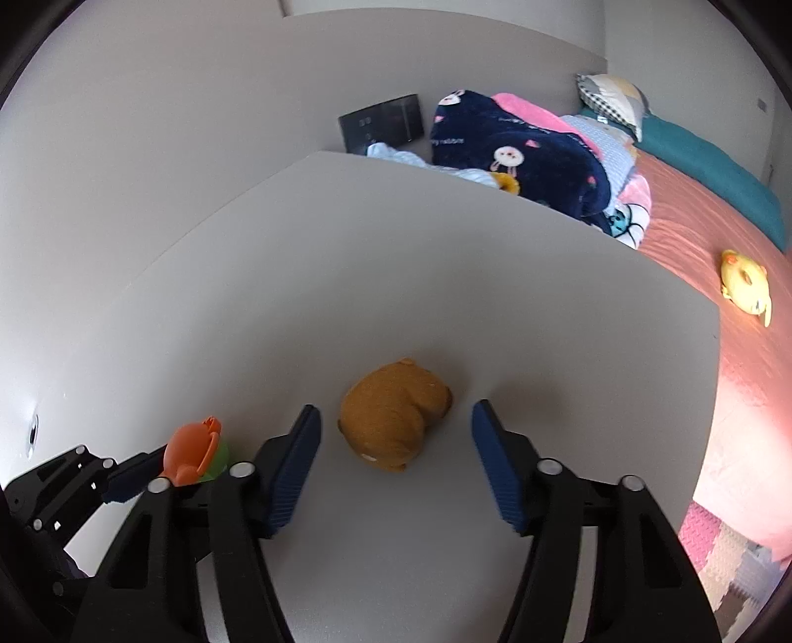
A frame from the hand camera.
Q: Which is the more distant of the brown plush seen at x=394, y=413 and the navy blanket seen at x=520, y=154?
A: the navy blanket
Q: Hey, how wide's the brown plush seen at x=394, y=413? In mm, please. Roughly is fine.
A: about 34 millimeters
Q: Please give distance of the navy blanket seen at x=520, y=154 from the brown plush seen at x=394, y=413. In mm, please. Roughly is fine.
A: about 400 millimeters
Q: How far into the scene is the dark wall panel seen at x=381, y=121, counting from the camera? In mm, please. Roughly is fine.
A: about 401 millimeters
